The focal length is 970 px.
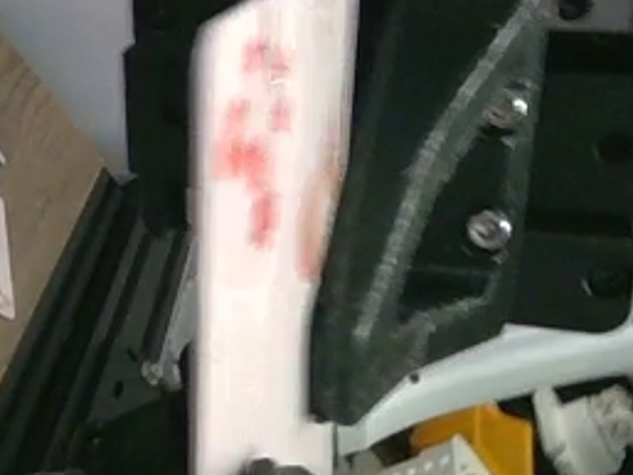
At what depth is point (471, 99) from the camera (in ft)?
0.434

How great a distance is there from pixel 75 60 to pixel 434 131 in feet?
2.180

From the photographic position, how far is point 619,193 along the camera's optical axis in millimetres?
181

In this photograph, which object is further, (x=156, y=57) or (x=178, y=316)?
(x=178, y=316)

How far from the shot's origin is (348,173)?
0.397 ft

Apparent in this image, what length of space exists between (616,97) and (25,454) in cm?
41.2

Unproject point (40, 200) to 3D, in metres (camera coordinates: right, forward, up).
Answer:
(-0.183, 0.622, 0.024)

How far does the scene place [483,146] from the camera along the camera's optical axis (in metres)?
0.157

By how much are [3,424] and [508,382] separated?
0.258 m

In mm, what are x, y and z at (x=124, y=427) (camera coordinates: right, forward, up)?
(-106, 528, -104)

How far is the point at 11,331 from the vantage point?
21.15 inches

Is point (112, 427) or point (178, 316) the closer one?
point (112, 427)

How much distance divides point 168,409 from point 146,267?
19.7 centimetres

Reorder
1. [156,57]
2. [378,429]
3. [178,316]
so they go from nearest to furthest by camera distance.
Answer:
[156,57] → [378,429] → [178,316]

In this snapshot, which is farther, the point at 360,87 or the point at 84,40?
the point at 84,40

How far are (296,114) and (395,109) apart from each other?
0.035 meters

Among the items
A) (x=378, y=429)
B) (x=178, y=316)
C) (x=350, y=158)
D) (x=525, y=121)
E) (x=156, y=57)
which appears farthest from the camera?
(x=178, y=316)

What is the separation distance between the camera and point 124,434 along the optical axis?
0.524 metres

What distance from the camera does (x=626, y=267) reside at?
18.0 centimetres

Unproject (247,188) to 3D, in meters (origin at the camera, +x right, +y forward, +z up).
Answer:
(-0.006, 0.083, 0.004)

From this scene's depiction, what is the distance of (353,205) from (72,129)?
620 millimetres

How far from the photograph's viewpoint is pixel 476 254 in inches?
6.37

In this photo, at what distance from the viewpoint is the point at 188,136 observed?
0.186 m
